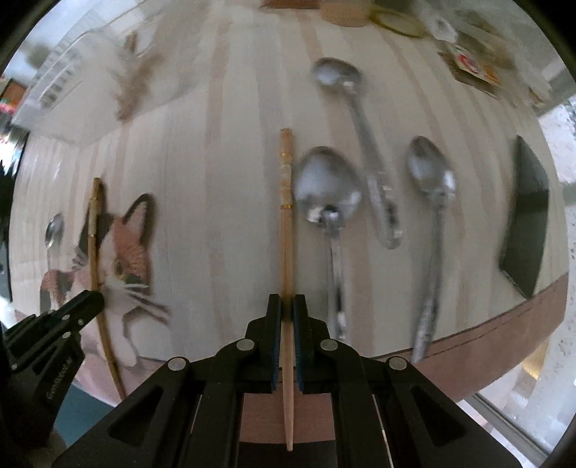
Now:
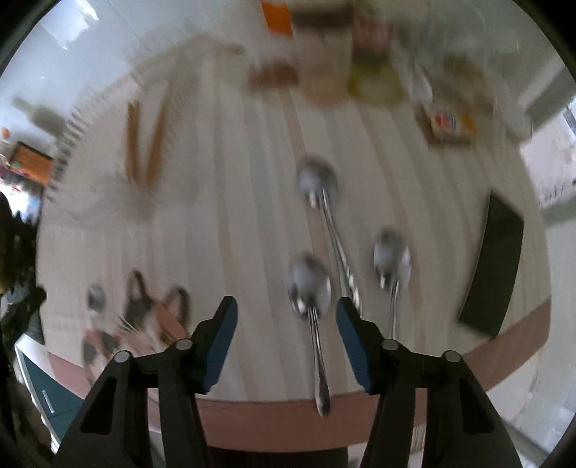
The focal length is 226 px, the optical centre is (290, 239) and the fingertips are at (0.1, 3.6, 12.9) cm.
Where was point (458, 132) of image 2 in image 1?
[481, 74]
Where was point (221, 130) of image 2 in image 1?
[224, 34]
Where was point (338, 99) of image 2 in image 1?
[359, 24]
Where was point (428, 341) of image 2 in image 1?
[471, 283]
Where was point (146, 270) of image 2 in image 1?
[112, 183]
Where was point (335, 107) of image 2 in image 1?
[356, 28]
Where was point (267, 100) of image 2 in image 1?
[281, 15]
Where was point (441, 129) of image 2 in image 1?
[465, 65]
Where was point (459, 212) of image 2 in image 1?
[492, 147]
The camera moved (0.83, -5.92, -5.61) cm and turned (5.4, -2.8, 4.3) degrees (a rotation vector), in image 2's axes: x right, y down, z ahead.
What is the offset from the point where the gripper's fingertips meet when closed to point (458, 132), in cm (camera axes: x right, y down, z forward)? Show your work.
In image 1: (481, 74)
Lens distortion: too large to triangulate
Depth by eye: about 18.5 cm
Right of the camera: about 19.5 cm
Down from the camera: about -12.5 cm
Offset = (right, down, depth) - fingertips = (19.5, -12.5, 18.5) - (0.1, 3.6, 12.9) = (19.4, -16.1, 5.6) cm
Between the fingers? no
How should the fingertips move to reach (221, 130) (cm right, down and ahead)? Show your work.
In image 1: (224, 34)
Lens distortion: too large to triangulate
Depth by eye: about 22.9 cm
Right of the camera: about -8.0 cm
Down from the camera: about -12.5 cm
Offset = (right, down, depth) - fingertips = (-8.0, -12.5, 22.9) - (0.1, 3.6, 12.9) = (-8.1, -16.1, 10.0) cm
Between the fingers? no
